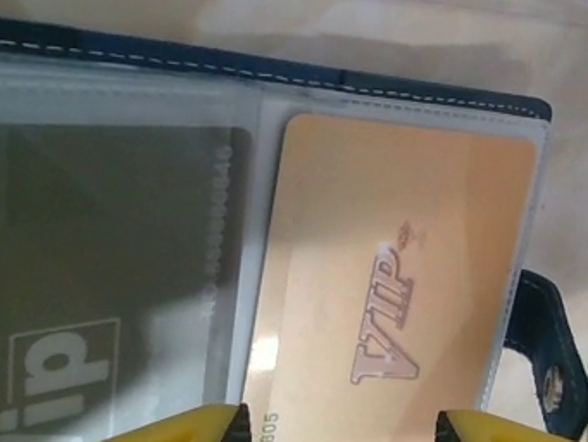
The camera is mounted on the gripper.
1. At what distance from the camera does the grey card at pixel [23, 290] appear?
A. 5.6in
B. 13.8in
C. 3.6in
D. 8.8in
C.
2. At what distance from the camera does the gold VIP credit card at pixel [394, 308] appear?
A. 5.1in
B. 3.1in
A.
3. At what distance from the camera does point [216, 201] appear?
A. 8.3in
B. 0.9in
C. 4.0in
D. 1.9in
C.
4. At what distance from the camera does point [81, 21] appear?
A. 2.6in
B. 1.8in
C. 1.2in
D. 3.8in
D.
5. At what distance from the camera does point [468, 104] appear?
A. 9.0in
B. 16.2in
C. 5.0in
C.
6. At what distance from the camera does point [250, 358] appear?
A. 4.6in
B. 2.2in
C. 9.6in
A.
